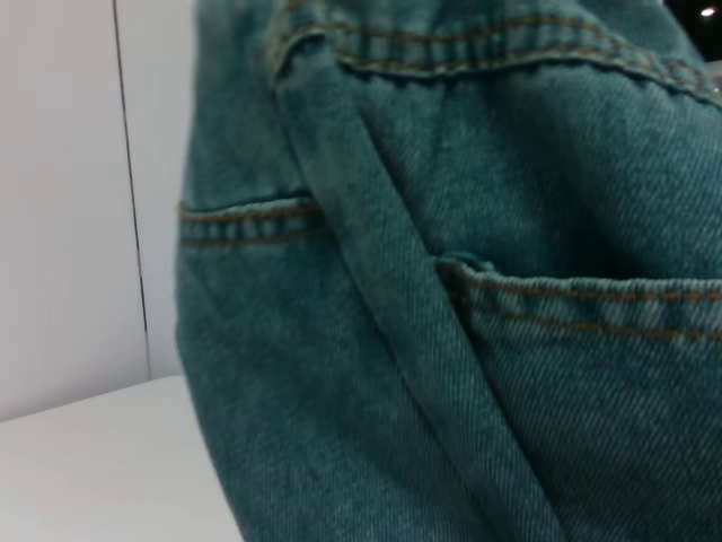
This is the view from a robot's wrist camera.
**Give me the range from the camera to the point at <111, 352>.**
about 104.4 cm

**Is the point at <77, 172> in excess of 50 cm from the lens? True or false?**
true

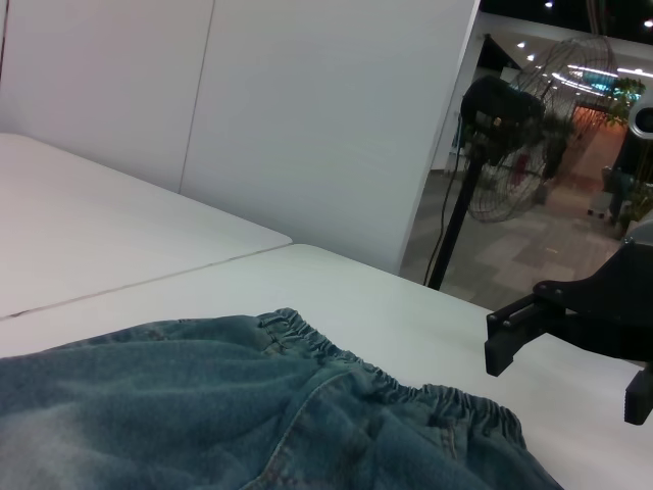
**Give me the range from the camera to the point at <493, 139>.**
about 154.6 cm

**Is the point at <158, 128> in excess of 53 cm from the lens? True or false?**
true

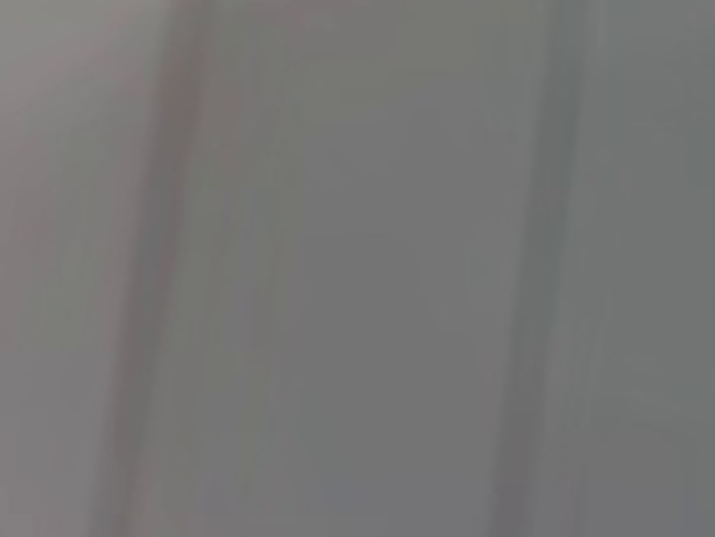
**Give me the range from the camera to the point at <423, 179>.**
about 113.4 cm

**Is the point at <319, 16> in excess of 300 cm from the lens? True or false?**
false

